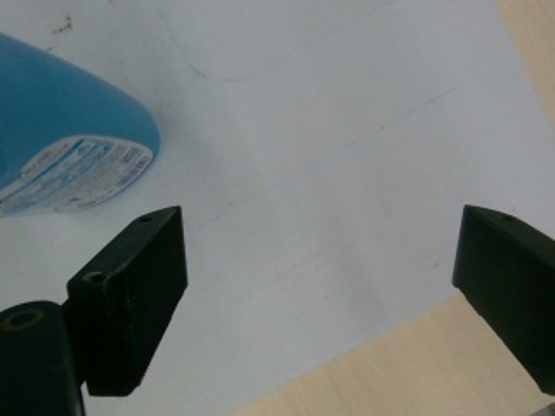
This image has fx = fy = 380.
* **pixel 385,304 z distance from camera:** 10.1in.
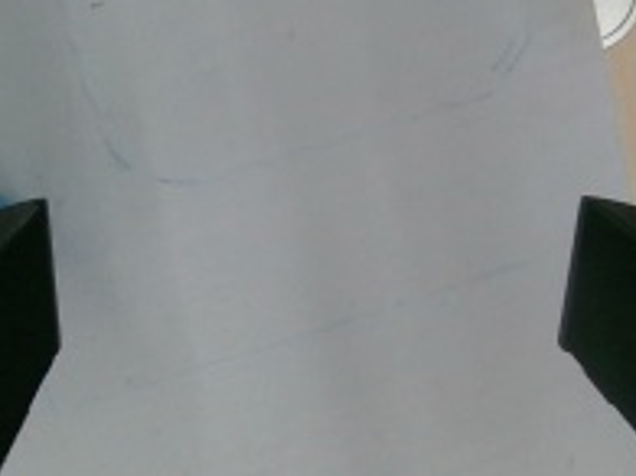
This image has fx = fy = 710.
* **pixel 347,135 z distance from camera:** 11.0in.
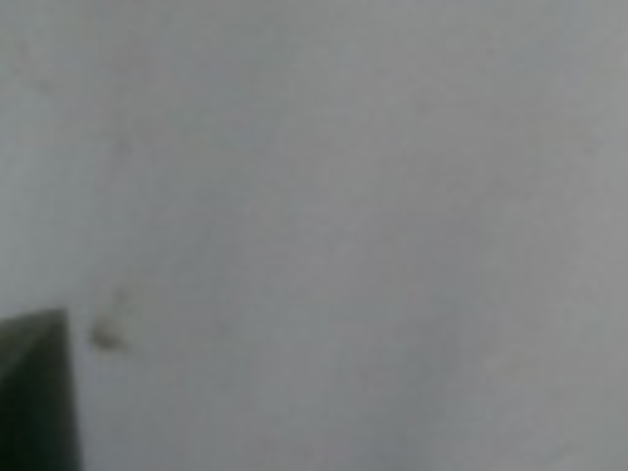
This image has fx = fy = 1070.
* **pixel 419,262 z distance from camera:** 8.3in.
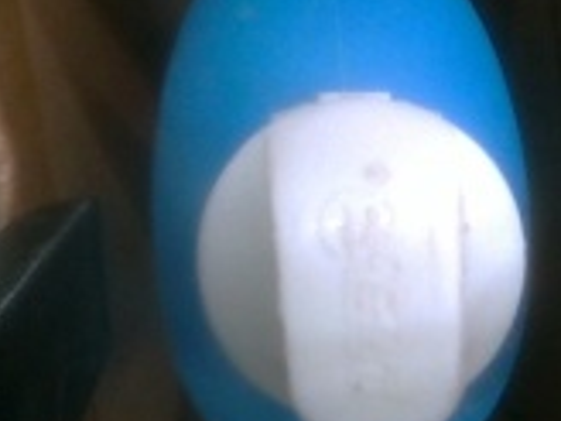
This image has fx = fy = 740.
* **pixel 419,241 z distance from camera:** 3.1in.
